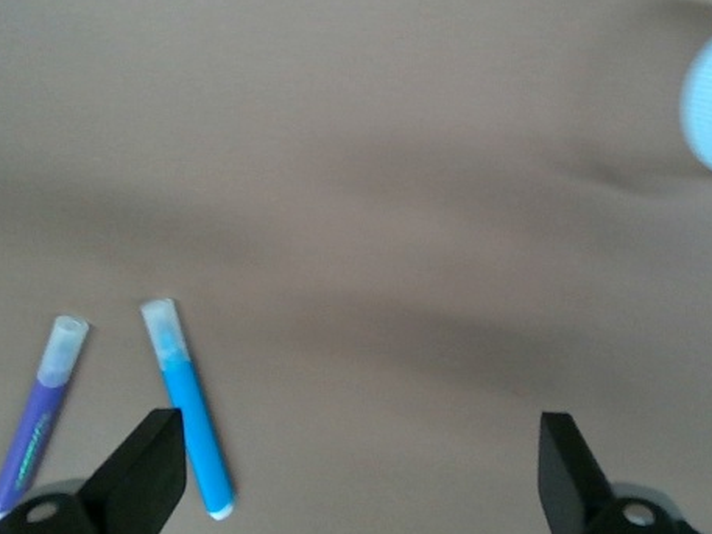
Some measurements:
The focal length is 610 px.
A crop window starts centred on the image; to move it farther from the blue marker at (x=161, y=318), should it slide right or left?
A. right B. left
A. right
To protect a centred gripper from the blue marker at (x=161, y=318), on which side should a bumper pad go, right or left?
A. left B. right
A. left
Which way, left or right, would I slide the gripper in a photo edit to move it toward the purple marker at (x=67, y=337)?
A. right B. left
B. left
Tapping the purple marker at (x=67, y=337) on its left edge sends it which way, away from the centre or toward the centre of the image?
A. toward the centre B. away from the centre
A. toward the centre
